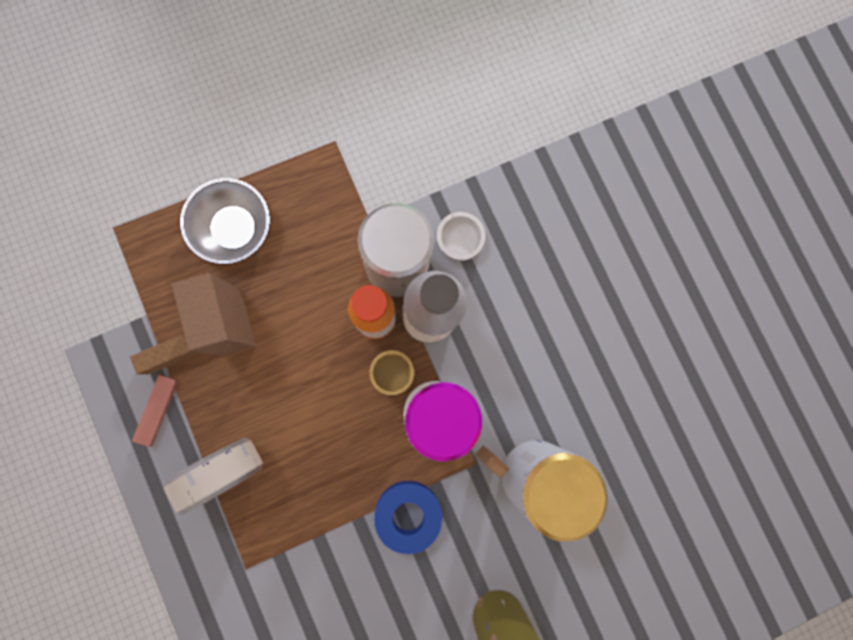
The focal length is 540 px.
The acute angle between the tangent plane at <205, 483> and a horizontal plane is 7°.
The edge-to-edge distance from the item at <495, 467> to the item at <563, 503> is 0.9 centimetres.
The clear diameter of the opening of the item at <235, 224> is 8.6 centimetres.
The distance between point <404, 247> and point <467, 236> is 14.6 centimetres.
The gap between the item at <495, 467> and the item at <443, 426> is 2.7 centimetres.
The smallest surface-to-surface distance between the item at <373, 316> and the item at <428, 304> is 0.8 centimetres.
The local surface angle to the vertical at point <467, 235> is 89°.
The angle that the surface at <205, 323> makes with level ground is 0°.
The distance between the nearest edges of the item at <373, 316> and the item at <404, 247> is 0.7 centimetres.
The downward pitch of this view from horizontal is 83°.
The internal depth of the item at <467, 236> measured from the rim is 1.5 centimetres.
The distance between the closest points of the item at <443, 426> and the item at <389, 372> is 0.7 centimetres.
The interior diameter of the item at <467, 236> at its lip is 4.3 centimetres.
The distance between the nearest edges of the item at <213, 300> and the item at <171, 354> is 0.6 centimetres.
